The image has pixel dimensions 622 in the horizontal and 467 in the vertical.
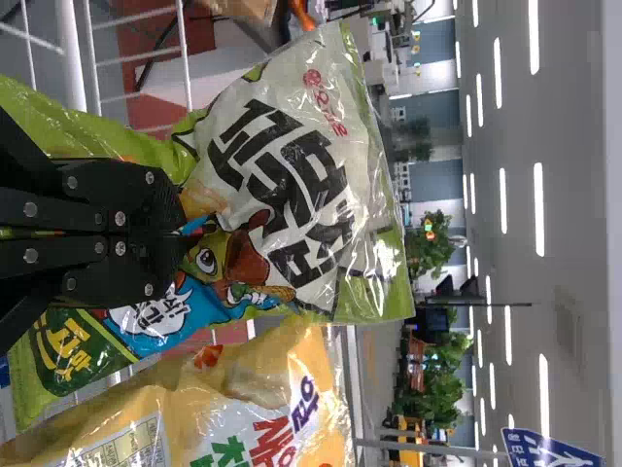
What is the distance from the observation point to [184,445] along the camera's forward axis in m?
0.193

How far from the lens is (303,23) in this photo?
1.330 meters

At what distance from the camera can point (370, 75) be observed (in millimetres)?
6587

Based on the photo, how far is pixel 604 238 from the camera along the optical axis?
21.0 cm

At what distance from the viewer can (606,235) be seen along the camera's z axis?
205 mm

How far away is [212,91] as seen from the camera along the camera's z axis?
169.4 cm

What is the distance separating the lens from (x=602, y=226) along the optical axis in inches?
8.36
